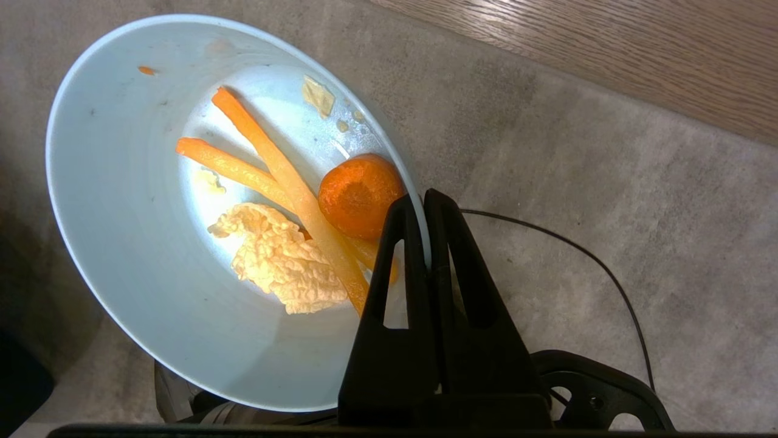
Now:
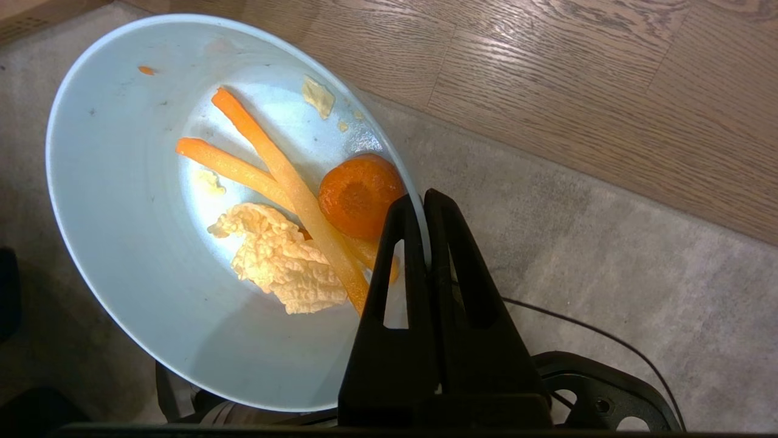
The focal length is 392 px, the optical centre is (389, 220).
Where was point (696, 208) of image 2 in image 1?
[645, 92]
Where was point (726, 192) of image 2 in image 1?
[676, 73]
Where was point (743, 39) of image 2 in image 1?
out of view
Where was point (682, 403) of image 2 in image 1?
[640, 312]
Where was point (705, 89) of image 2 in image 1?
out of view
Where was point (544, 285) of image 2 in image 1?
[493, 186]
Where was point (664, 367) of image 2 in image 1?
[620, 273]
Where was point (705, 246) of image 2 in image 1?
[656, 133]
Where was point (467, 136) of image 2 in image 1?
[406, 22]
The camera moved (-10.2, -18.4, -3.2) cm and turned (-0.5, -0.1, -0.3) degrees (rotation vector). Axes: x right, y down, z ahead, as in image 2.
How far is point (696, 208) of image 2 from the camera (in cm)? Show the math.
Same point in image 1: (645, 92)
Lens distortion: small
With the camera's turn undone = (645, 92) rotated by (0.5, 0.1, 0.3) degrees = (647, 89)
Parallax in y = 89 - 208 = -119 px
Pixels from centre = 89 - 220 = -131 px
Depth = (focal length * move down - pixels from centre * move ahead) / parallax = (392 * (-18.4) - (-131) * (-3.2)) / (-119) = (-7212.8 - 419.2) / (-119) = -7632 / (-119) = 64.1 cm
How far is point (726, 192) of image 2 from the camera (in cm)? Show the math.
Same point in image 1: (676, 73)
Lens distortion: small
With the camera's turn undone = (676, 73) rotated by (0.5, 0.1, 0.3) degrees = (679, 70)
Parallax in y = 70 - 192 = -122 px
Pixels from centre = 70 - 220 = -150 px
Depth = (focal length * move down - pixels from centre * move ahead) / parallax = (392 * (-18.4) - (-150) * (-3.2)) / (-122) = (-7212.8 - 480) / (-122) = -7692.8 / (-122) = 63.1 cm
